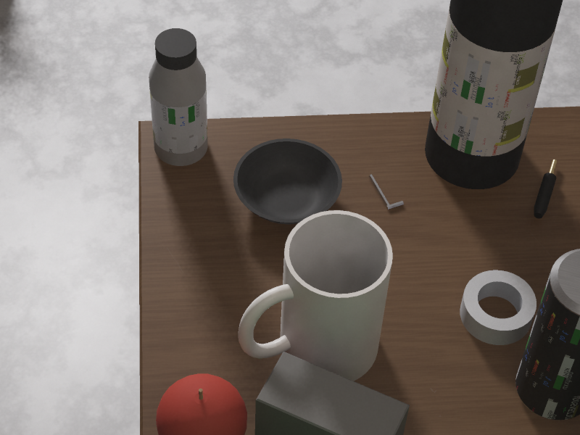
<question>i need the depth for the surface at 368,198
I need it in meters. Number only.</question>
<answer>1.005</answer>
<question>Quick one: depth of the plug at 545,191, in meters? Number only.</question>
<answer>1.002</answer>
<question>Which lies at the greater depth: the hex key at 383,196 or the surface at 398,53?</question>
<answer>surface at 398,53</answer>
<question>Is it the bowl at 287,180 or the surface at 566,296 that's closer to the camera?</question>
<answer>surface at 566,296</answer>
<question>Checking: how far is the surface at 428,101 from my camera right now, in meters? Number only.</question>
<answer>2.110</answer>
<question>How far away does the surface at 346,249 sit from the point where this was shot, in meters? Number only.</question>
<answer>0.887</answer>
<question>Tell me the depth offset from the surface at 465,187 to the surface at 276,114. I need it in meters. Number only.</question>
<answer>1.069</answer>
